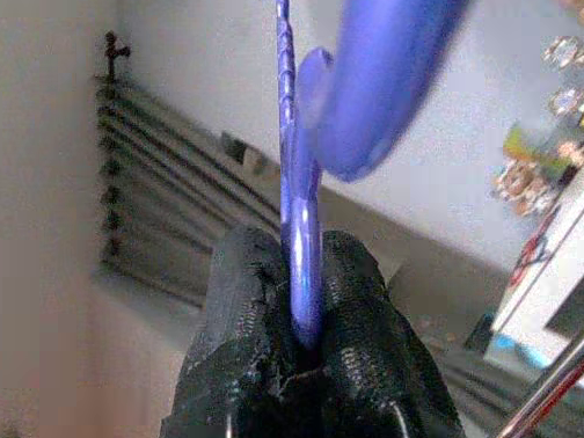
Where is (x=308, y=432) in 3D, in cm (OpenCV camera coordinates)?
(0.2, 2.8, 6.2)

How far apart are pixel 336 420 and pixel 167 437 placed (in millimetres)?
21

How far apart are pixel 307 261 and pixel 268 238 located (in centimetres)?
1.2

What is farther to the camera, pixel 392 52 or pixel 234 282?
pixel 234 282

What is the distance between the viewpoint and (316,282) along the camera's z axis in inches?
2.69

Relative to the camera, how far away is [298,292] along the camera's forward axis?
0.068m

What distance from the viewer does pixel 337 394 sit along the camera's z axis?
6.1cm

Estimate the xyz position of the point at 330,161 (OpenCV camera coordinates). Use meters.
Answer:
(0.005, -0.008, 0.066)

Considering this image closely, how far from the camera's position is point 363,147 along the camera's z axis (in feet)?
0.201

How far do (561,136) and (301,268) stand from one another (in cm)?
95.0

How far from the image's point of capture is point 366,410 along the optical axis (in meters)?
0.059

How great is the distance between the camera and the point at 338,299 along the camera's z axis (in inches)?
2.74

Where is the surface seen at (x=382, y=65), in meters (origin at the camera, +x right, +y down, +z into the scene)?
(0.009, -0.016, 0.048)

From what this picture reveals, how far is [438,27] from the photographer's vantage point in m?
0.046

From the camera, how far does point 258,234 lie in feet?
0.260

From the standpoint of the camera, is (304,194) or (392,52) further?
(304,194)

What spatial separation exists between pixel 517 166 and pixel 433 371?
3.216 ft

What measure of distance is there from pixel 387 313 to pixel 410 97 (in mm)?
31

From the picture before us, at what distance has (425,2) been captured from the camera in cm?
4.2
